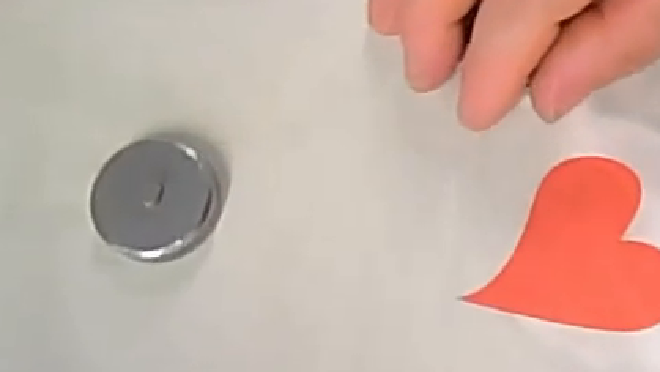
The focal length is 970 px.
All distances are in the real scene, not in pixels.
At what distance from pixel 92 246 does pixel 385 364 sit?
0.255 feet

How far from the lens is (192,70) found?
253 mm

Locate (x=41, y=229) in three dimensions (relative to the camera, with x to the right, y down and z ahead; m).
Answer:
(-0.070, 0.011, 0.251)

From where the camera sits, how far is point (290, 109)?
248 mm

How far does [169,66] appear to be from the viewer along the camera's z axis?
0.254 m

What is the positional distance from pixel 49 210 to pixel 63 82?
0.033m

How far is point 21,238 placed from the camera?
25.1cm

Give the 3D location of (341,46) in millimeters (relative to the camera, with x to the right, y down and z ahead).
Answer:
(3, -35, 248)

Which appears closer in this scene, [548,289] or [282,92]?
[548,289]

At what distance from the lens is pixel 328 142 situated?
24.5 cm

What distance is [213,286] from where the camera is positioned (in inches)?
9.41

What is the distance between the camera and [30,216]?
0.826 ft

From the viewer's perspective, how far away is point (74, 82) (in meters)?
0.257

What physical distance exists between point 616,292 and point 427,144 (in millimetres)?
59

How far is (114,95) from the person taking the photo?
254mm

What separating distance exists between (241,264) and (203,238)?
0.036 ft

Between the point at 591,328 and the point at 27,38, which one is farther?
the point at 27,38

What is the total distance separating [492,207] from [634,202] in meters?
0.034

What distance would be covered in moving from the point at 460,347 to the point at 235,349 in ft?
0.174

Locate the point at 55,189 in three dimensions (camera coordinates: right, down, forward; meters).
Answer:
(-0.067, 0.001, 0.252)

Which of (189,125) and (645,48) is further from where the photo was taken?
(189,125)
